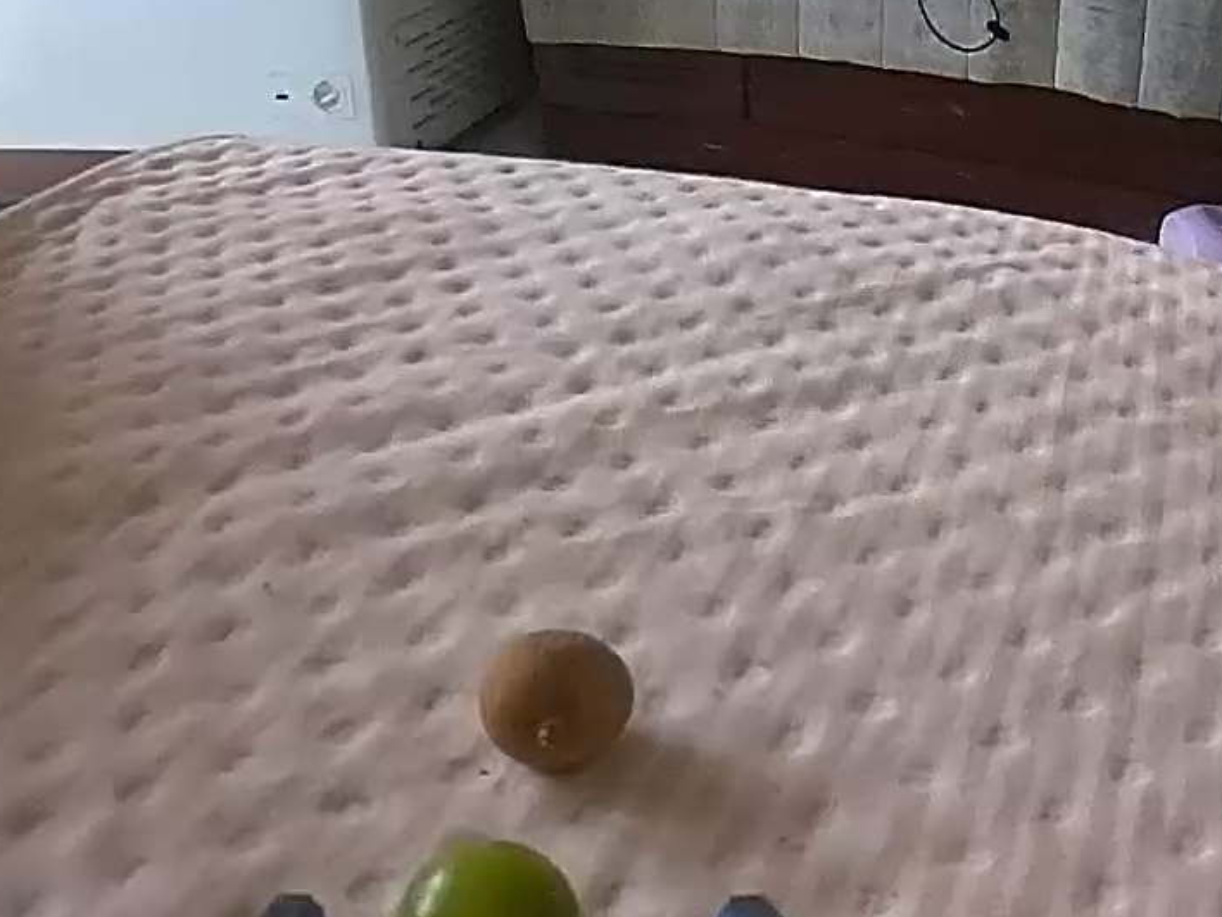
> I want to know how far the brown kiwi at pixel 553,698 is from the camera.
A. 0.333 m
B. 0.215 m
B
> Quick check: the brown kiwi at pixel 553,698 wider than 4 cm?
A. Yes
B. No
B
